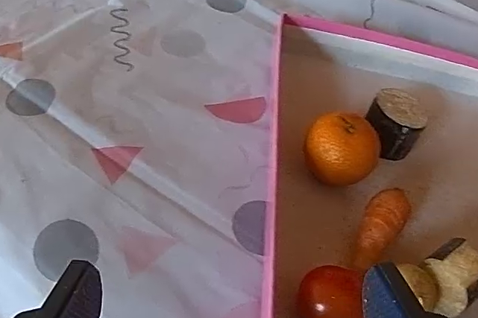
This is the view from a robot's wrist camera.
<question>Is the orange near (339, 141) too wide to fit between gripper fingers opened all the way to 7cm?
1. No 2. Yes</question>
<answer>1</answer>
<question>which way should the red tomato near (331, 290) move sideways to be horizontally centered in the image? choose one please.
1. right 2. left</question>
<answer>2</answer>
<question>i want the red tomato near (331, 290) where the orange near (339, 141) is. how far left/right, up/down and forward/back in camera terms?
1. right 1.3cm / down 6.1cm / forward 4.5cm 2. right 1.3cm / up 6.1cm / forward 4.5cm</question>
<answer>2</answer>
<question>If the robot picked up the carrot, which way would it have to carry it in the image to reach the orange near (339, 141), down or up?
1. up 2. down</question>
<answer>1</answer>
